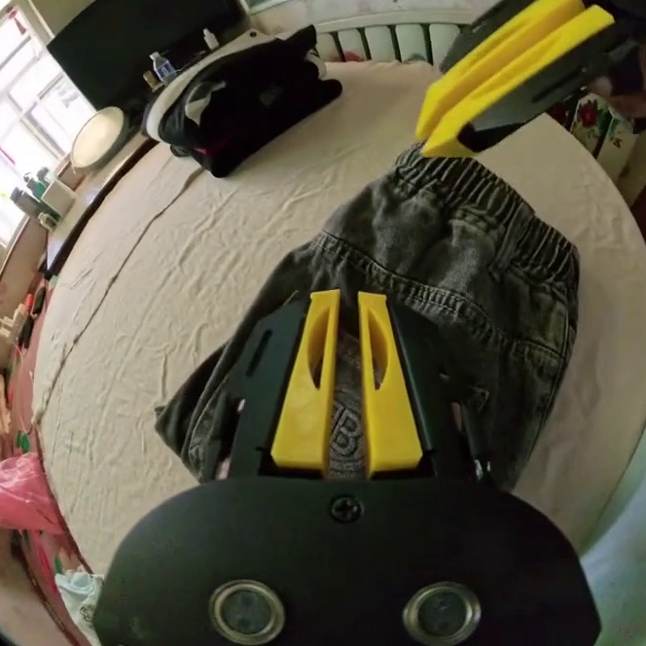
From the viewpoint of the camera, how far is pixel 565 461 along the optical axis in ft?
0.684

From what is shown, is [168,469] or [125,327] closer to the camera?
[168,469]

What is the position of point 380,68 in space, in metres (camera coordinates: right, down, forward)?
(0.167, -0.815, 0.631)

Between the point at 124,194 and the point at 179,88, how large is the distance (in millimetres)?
594

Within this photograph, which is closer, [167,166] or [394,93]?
[394,93]

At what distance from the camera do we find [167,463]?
38.6 cm

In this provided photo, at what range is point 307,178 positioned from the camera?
19.86 inches

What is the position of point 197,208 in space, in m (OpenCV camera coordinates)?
(-0.310, -0.269, 0.598)

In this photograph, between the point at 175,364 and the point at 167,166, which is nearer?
the point at 175,364

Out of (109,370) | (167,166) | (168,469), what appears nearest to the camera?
(168,469)

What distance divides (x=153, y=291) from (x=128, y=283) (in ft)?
0.428

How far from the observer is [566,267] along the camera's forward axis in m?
0.205

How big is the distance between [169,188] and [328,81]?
564 mm

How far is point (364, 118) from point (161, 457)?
812mm

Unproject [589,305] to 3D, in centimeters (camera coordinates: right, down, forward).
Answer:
(34.3, -1.5, 25.0)

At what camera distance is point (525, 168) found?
34.6cm

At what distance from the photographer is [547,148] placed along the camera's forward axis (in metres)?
0.343

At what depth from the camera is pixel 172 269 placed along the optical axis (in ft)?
1.788

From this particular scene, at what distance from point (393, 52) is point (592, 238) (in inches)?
53.98

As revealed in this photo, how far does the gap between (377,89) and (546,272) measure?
702mm

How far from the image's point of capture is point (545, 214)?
308 millimetres

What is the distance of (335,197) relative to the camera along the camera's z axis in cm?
46.0

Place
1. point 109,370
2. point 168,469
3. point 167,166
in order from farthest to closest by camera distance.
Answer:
1. point 167,166
2. point 109,370
3. point 168,469
